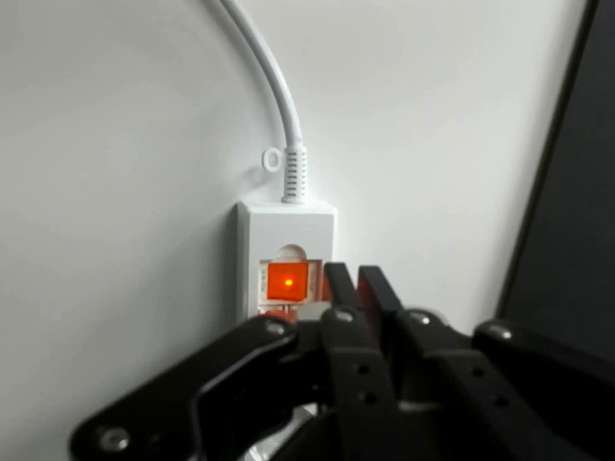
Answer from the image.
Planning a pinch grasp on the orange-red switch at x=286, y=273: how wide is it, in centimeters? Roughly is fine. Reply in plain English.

The orange-red switch at x=286, y=273 measures 2 centimeters across.

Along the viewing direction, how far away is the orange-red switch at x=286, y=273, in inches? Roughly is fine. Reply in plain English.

From the viewpoint of this photo, the orange-red switch at x=286, y=273 is 10 inches away.

